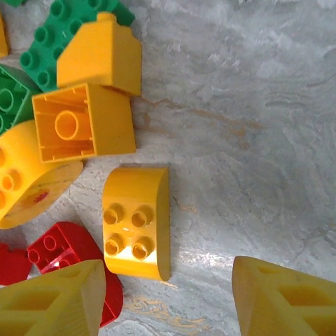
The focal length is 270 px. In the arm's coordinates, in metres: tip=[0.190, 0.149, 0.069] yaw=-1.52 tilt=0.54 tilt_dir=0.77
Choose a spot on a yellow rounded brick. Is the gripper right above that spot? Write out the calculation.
Yellow rounded brick: at (136, 223)
Going straight down, the gripper lands at: (207, 229)
Gap right in the picture ≈ -0.030 m
Gap up in the picture ≈ 0.008 m
Picture right, in the arm's axes = (cos(yaw), sin(yaw)) = (cos(-1.52), sin(-1.52)) = (0.051, -0.999)
Picture up, in the arm's axes = (-sin(yaw), cos(yaw)) = (0.999, 0.051)
Move = gap right × picture right + gap up × picture up = -0.030 × (0.051, -0.999) + 0.008 × (0.999, 0.051) = (0.006, 0.030) m
New position = tip + move = (0.190, 0.149) + (0.006, 0.030) = (0.196, 0.179) m
Distance to move = √(0.006² + 0.030²) = 0.031 m
Lined up (within 0.02 m)? 0.031 ≥ 0.02, so no
